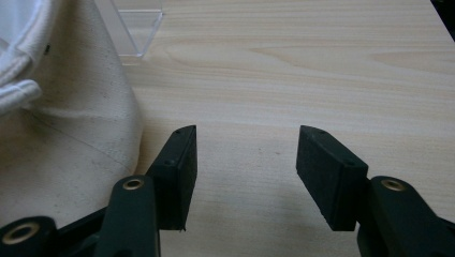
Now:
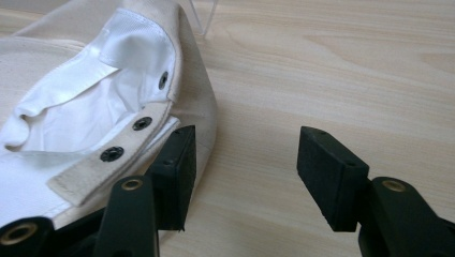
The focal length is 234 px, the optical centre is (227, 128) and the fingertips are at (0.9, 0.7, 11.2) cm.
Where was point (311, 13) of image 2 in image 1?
[254, 30]
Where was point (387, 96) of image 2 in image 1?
[349, 95]
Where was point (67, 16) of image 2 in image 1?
out of view
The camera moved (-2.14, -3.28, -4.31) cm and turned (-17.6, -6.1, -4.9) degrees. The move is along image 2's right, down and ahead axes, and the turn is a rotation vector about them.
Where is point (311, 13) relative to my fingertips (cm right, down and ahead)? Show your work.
Match in image 1: (254, 30)
Lens distortion: small
With the camera's turn undone = (254, 30) rotated by (17.6, 6.1, 4.9) degrees = (302, -70)
Disparity in y = -70 − 13 = -83 px
Pixels from centre = -70 − 128 = -198 px
Depth = (focal length × move down − pixels from centre × move ahead) / disparity = (234 × (-3.28) − (-198) × (-4.31)) / (-83) = (-767.52 − 853.38) / (-83) = -1620.9 / (-83) = 19.5 cm
Right of the camera ≈ 7.1 cm
Down from the camera ≈ -9.7 cm
From the fingertips = (right, down, depth) − fingertips = (7.1, -9.7, 19.5) − (0.9, 0.7, 11.2) = (6.2, -10.4, 8.3) cm
Would the fingertips close on that exact spot? no
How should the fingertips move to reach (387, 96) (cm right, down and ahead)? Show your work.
Match in image 1: (349, 95)
Lens distortion: small
With the camera's turn undone = (349, 95) rotated by (17.6, 6.1, 4.9) degrees = (403, 25)
Disparity in y = 25 − 96 = -71 px
Pixels from centre = 25 − 128 = -103 px
Depth = (focal length × move down − pixels from centre × move ahead) / disparity = (234 × (-3.28) − (-103) × (-4.31)) / (-71) = (-767.52 − 443.93) / (-71) = -1211.45 / (-71) = 17.1 cm
Right of the camera ≈ 11.9 cm
Down from the camera ≈ -2.3 cm
From the fingertips = (right, down, depth) − fingertips = (11.9, -2.3, 17.1) − (0.9, 0.7, 11.2) = (11.0, -3.0, 5.9) cm
Would the fingertips close on that exact spot? no
